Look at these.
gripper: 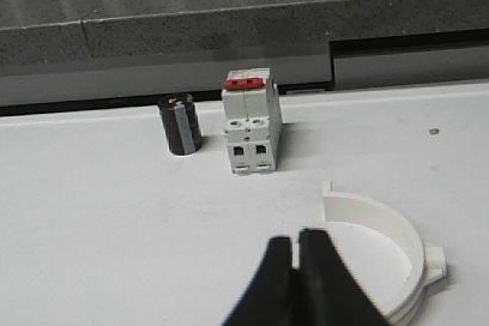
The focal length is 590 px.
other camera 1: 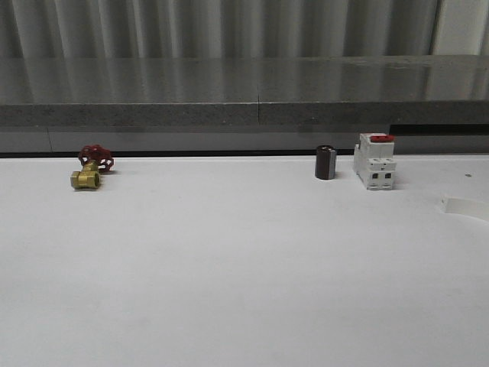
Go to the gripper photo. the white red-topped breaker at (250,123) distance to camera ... 45 centimetres.
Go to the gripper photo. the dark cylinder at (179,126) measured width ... 3 centimetres.
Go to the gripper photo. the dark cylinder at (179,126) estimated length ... 5 centimetres.
